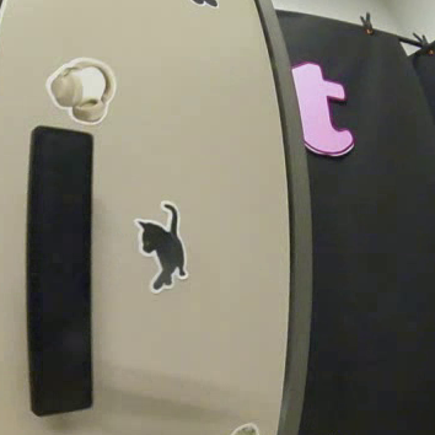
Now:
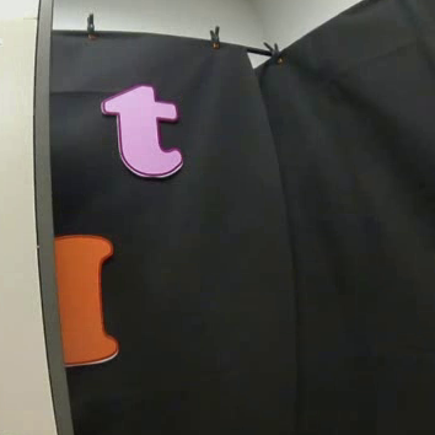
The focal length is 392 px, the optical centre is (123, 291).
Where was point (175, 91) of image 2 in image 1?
[339, 72]
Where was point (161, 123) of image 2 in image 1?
[331, 102]
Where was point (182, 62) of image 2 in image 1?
[342, 44]
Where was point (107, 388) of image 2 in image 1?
hidden
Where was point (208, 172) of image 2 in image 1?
[377, 156]
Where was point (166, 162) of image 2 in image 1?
[338, 142]
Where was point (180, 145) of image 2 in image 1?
[350, 126]
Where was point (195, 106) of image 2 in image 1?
[360, 88]
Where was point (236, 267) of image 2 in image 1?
[405, 257]
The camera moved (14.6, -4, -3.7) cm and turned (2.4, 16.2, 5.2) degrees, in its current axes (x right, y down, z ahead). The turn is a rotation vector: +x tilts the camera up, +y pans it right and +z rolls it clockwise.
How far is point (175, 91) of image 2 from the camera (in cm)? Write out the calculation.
In image 1: (339, 72)
Lens distortion: too large to triangulate
Depth ≈ 102.2 cm
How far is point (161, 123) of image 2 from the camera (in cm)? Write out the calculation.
In image 1: (331, 102)
Lens distortion: too large to triangulate
Depth ≈ 100.3 cm
